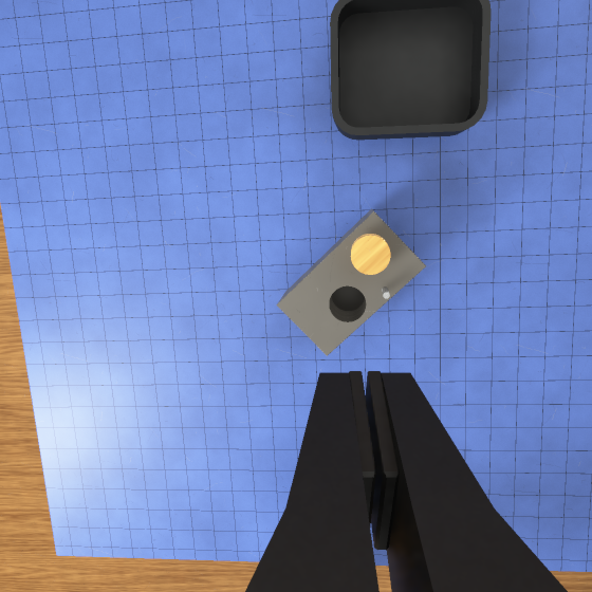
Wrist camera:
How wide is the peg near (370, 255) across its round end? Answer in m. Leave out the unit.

0.029

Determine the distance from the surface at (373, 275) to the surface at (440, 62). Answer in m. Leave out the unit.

0.180

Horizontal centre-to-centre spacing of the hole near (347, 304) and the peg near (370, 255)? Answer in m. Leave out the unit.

0.044

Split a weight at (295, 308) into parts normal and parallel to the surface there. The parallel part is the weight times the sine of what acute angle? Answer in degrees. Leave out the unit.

0

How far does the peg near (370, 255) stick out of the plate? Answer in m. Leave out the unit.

0.018

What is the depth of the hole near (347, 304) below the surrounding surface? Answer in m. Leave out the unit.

0.039

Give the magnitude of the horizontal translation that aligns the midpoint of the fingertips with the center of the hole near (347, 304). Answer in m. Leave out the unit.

0.051

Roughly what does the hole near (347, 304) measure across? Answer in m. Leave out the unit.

0.029

